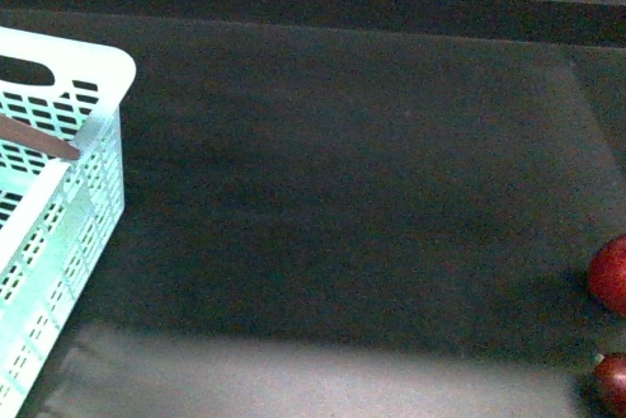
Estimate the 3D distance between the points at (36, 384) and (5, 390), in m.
0.039
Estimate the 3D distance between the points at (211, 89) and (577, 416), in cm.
58.6
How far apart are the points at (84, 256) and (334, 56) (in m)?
0.485
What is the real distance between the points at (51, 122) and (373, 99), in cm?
41.3
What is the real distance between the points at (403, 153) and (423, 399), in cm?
28.1
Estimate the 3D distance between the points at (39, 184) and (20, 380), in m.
0.188
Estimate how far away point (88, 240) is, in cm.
47.9
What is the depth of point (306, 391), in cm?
45.6
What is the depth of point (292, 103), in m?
0.751
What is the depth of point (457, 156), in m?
0.651
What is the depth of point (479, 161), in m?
0.636
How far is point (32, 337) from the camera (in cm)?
41.8
